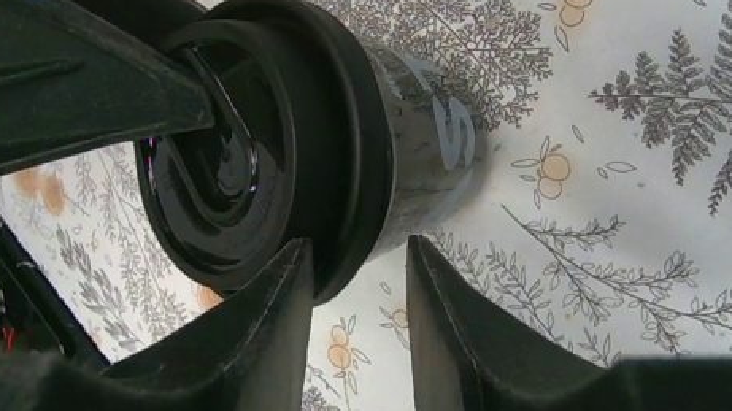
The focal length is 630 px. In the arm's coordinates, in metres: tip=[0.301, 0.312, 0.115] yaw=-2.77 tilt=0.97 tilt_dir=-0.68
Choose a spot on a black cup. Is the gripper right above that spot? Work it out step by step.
Black cup: at (337, 146)
Going straight down, the gripper lands at: (361, 249)
Offset right in the image ≈ -0.004 m
Offset up in the image ≈ 0.025 m
Image right, in the arm's axes = (cos(yaw), sin(yaw)) = (cos(-2.77), sin(-2.77)) = (-0.932, -0.363)
Image up, in the arm's axes = (-sin(yaw), cos(yaw)) = (0.363, -0.932)
Move = offset right * image right + offset up * image up = -0.004 * (-0.932, -0.363) + 0.025 * (0.363, -0.932) = (0.013, -0.022) m
Goal = tip + move = (0.301, 0.312) + (0.013, -0.022) = (0.314, 0.290) m
Distance to move = sqrt(0.013^2 + (-0.022)^2) = 0.026 m
Lined up (within 0.02 m)? 0.026 >= 0.02, so no
